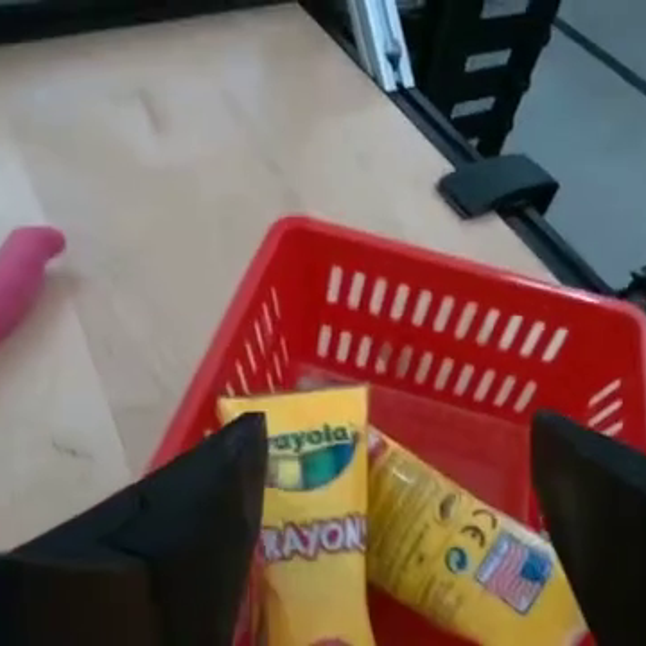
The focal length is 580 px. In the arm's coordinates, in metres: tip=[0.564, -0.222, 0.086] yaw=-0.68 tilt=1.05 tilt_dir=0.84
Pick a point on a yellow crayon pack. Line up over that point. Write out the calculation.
Yellow crayon pack: pixel (313, 532)
Where the gripper would land: (374, 498)
Gap right in the image ~ -0.014 m
Gap up in the image ~ -0.013 m
Image right, in the arm's axes = (cos(yaw), sin(yaw)) = (cos(-0.68), sin(-0.68)) = (0.778, -0.629)
Image up, in the arm's axes = (-sin(yaw), cos(yaw)) = (0.629, 0.778)
Move = gap right * image right + gap up * image up = -0.014 * (0.778, -0.629) + (-0.013) * (0.629, 0.778) = (-0.019, -0.001) m
Target = tip + move = (0.564, -0.222) + (-0.019, -0.001) = (0.545, -0.223) m
Length of the move = sqrt((-0.019)**2 + (-0.001)**2) = 0.019 m
Already lined up (within 0.02 m)? 0.019 < 0.02, so yes
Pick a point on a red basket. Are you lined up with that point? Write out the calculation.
Red basket: pixel (476, 343)
Where the gripper would land: (374, 498)
Gap right in the image ~ 0.037 m
Gap up in the image ~ 0.058 m
Image right, in the arm's axes = (cos(yaw), sin(yaw)) = (cos(-0.68), sin(-0.68)) = (0.778, -0.629)
Image up, in the arm's axes = (-sin(yaw), cos(yaw)) = (0.629, 0.778)
Move = gap right * image right + gap up * image up = 0.037 * (0.778, -0.629) + 0.058 * (0.629, 0.778) = (0.065, 0.022) m
Target = tip + move = (0.564, -0.222) + (0.065, 0.022) = (0.629, -0.200) m
Length of the move = sqrt(0.065**2 + 0.022**2) = 0.069 m
Lined up (within 0.02 m)? 0.069 >= 0.02, so no
